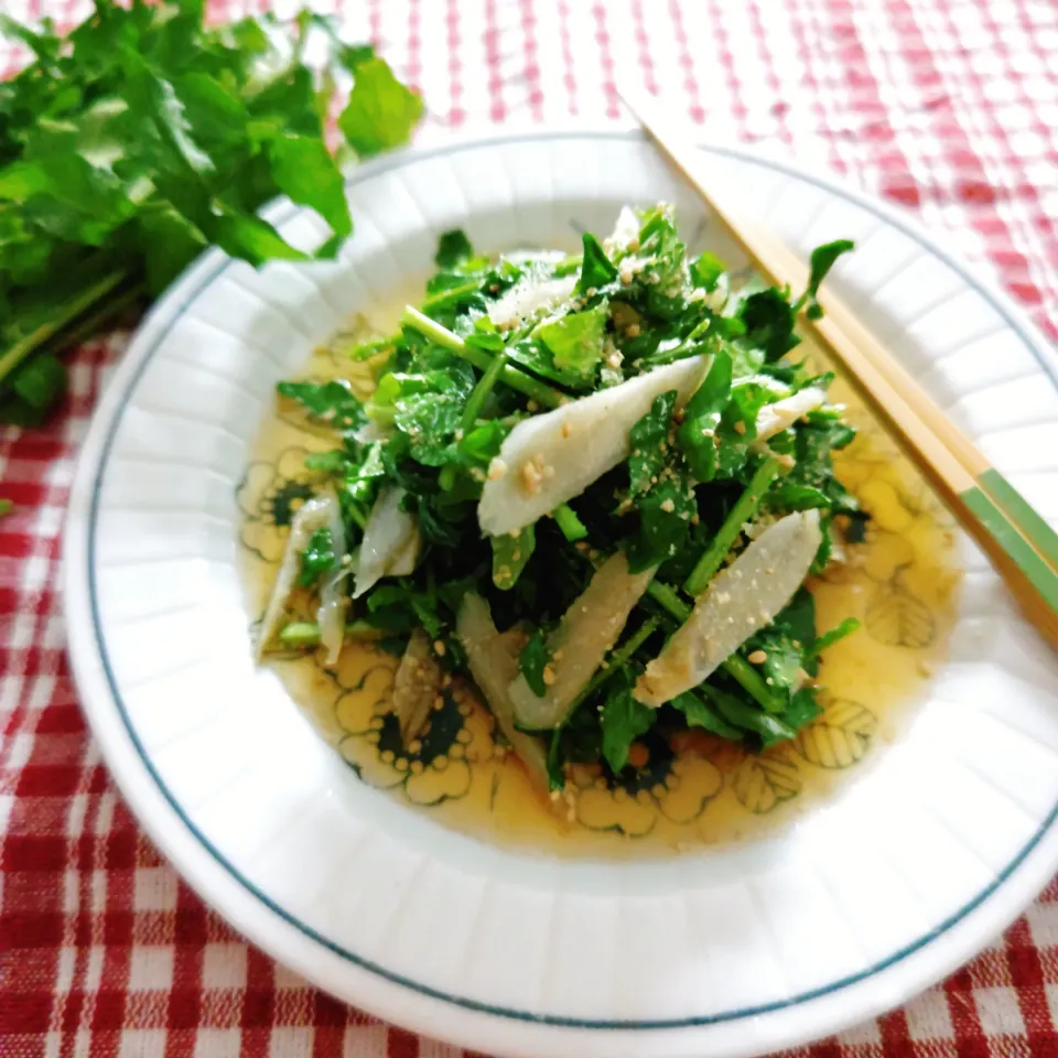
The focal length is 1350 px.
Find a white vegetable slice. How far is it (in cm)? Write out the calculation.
Location: (572, 446)
Edge pixels: (477, 517), (706, 356)
Apparent size = √((706 − 477)² + (517 − 356)²) = 280 px
True size ≈ 5.4 cm
Distance = focal length × true size / apparent size = 1350 × 5.4 / 280 = 26.0 cm
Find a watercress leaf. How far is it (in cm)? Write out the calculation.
Location: (705, 419)
Edge pixels: (694, 476), (721, 349)
Apparent size = √((721 − 694)² + (476 − 349)²) = 130 px
True size ≈ 2.5 cm
Distance = focal length × true size / apparent size = 1350 × 2.5 / 130 = 26.0 cm
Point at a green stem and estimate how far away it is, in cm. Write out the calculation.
Location: (482, 358)
Edge pixels: (402, 314), (563, 402)
Apparent size = √((563 − 402)² + (402 − 314)²) = 183 px
True size ≈ 3.7 cm
Distance = focal length × true size / apparent size = 1350 × 3.7 / 183 = 27.3 cm
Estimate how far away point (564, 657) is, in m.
0.272
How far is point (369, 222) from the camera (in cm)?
32.8
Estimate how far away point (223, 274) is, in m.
0.310
